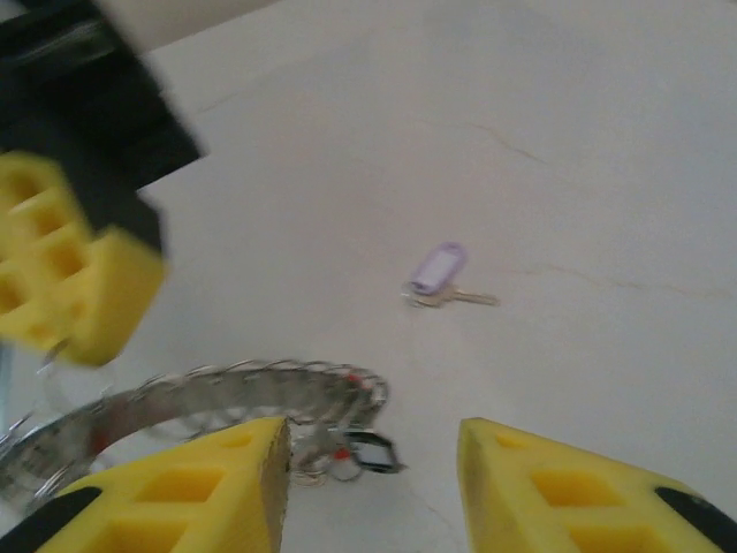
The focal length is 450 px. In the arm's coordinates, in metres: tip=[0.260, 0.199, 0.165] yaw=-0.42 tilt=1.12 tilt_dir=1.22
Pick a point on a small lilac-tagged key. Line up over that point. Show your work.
Small lilac-tagged key: at (438, 274)
Going straight down, the gripper lands at: (415, 539)
Offset right in the picture ≈ 0.024 m
Offset up in the picture ≈ 0.155 m
Picture right, in the arm's axes = (cos(yaw), sin(yaw)) = (cos(-0.42), sin(-0.42)) = (0.913, -0.408)
Picture up, in the arm's axes = (-sin(yaw), cos(yaw)) = (0.408, 0.913)
Move = offset right × picture right + offset up × picture up = 0.024 × (0.913, -0.408) + 0.155 × (0.408, 0.913) = (0.085, 0.132) m
Target = tip + move = (0.260, 0.199) + (0.085, 0.132) = (0.345, 0.331) m
Length of the move = √(0.085² + 0.132²) = 0.157 m
Already lined up (within 0.02 m)? 0.157 ≥ 0.02, so no
